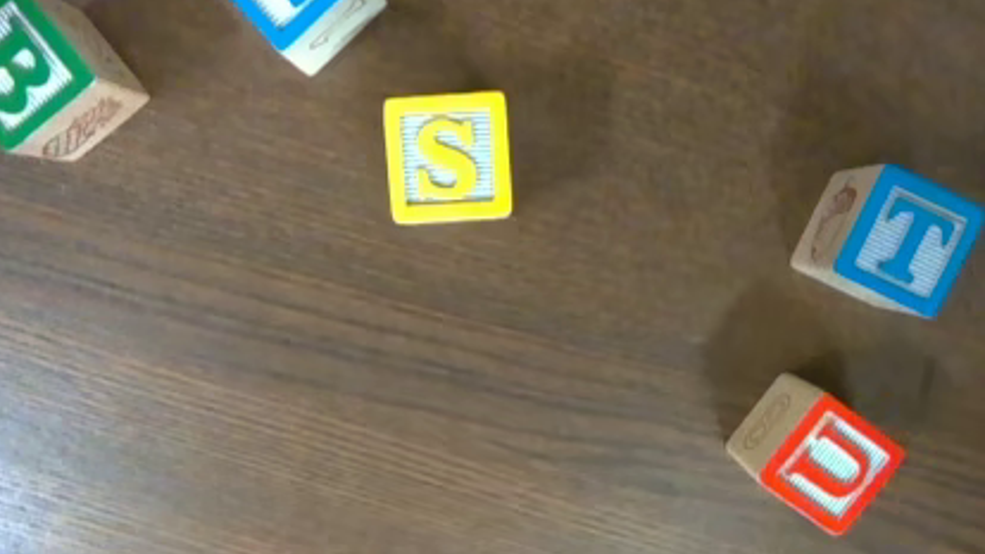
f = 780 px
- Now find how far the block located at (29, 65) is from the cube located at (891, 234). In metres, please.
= 0.217
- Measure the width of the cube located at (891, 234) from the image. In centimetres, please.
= 4.0
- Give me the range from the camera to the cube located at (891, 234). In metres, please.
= 0.196
